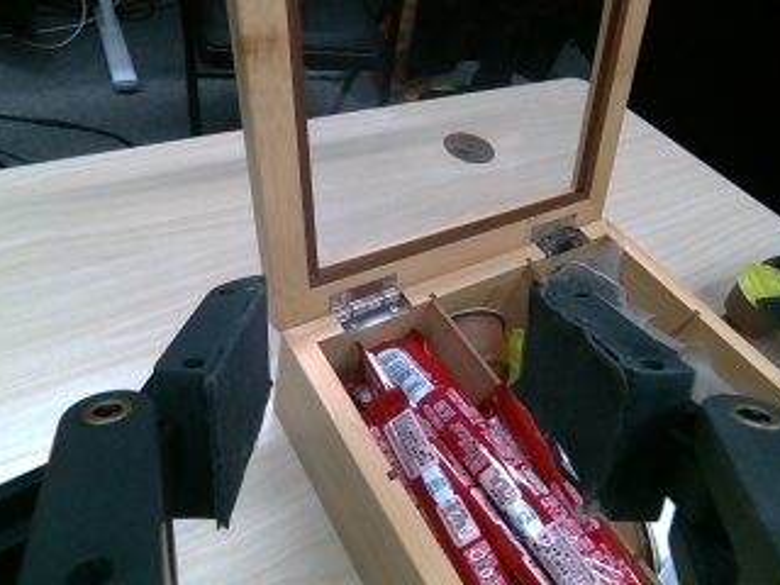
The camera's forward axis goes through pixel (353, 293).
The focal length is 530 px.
Q: Assuming the axes x forward, y left, z up, what is the location of the small metal hinge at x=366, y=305 in centimetres relative to the camera?
A: (26.0, -0.7, -0.6)
Q: What is the 3D position of the lid relative to the camera, given as x, y, z in centimetres with axes x forward, y left, z up?
A: (28.0, -6.9, 6.9)
